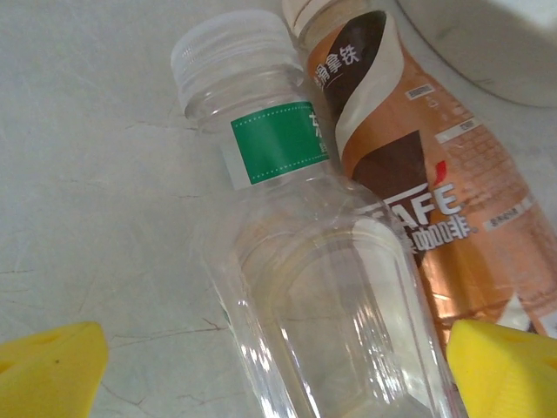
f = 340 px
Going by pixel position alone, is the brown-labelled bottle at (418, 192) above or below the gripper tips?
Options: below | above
above
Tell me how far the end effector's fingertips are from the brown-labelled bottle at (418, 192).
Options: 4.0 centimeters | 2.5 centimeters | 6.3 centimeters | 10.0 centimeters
6.3 centimeters
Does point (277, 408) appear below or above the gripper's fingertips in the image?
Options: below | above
below
